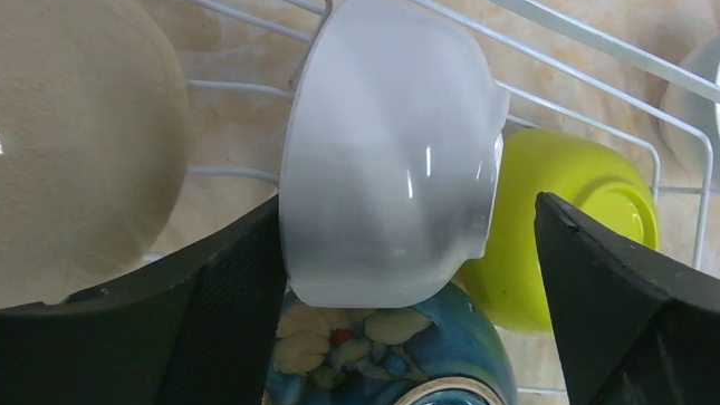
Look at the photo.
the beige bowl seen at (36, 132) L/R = Left
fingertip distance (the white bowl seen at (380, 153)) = 0.036 meters
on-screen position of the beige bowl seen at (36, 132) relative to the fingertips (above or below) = Above
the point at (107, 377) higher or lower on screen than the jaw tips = Lower
